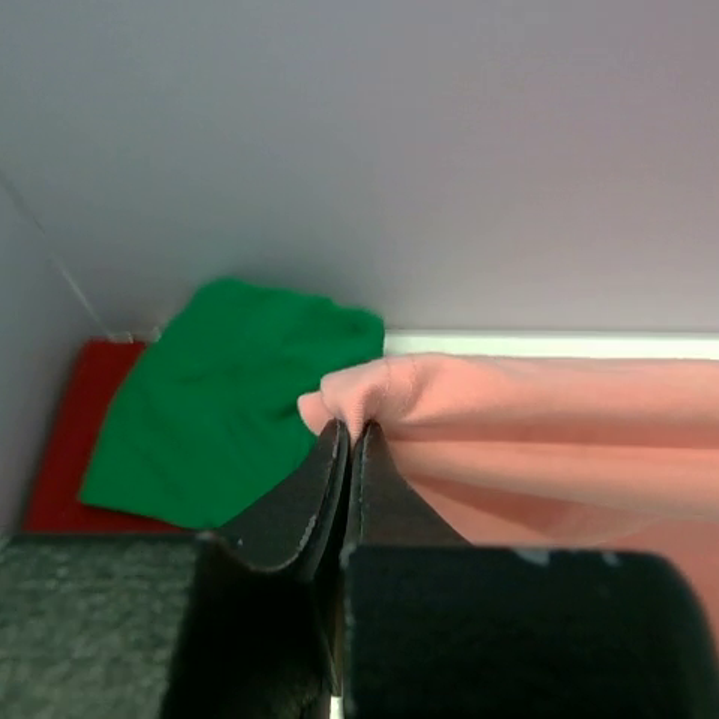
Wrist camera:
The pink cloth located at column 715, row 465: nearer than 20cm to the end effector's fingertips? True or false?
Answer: True.
